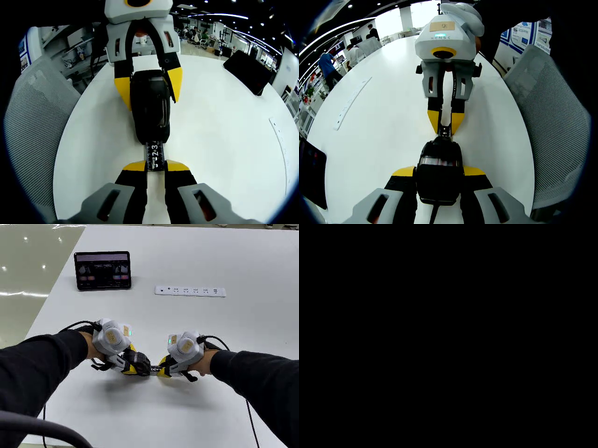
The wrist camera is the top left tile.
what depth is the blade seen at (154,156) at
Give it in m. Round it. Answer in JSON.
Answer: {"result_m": 0.12}
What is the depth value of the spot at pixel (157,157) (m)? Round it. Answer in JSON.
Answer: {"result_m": 0.12}
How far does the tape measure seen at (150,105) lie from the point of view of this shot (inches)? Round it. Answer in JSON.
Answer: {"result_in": 4}
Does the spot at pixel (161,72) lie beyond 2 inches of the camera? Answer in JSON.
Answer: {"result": true}
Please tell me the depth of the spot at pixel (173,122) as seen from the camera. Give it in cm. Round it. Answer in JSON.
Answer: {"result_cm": 17}
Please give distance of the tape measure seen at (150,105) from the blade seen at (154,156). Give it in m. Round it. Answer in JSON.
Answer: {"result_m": 0.07}
